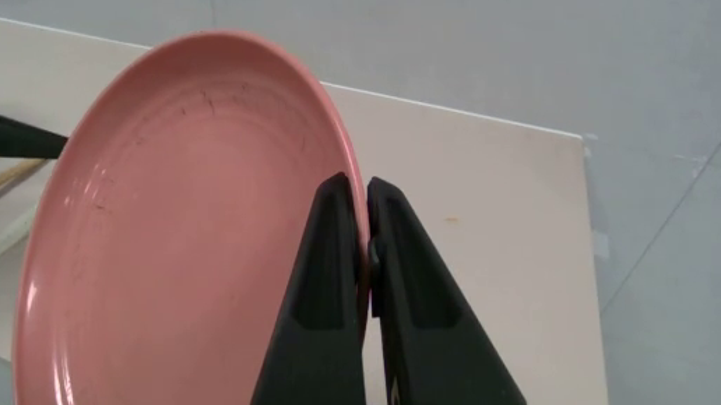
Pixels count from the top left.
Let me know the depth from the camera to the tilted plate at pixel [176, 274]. 0.164 meters
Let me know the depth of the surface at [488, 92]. 0.715 meters
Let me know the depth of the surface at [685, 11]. 0.574 meters
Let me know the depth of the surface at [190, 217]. 0.164 meters
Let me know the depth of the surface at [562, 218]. 0.555 meters
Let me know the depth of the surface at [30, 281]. 0.178 meters
